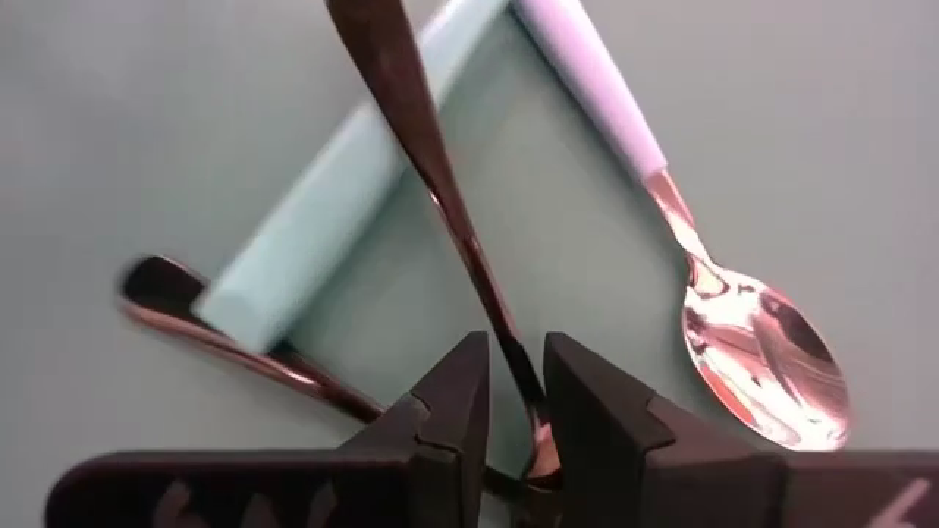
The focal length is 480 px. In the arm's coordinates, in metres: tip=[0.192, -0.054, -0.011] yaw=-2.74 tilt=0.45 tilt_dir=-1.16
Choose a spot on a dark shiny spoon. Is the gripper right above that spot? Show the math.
Dark shiny spoon: at (439, 175)
Spot straight below the gripper: (517, 352)
Error right in the image ~ -0.018 m
Error up in the image ~ 0.040 m
Image right, in the arm's axes = (cos(yaw), sin(yaw)) = (cos(-2.74), sin(-2.74)) = (-0.920, -0.391)
Image up, in the arm's axes = (-sin(yaw), cos(yaw)) = (0.391, -0.920)
Move = error right * image right + error up * image up = -0.018 * (-0.920, -0.391) + 0.040 * (0.391, -0.920) = (0.032, -0.030) m
New position = tip + move = (0.192, -0.054) + (0.032, -0.030) = (0.224, -0.084) m
Length of the move = sqrt(0.032**2 + (-0.030)**2) = 0.044 m
Lined up (within 0.02 m)? 0.044 >= 0.02, so no
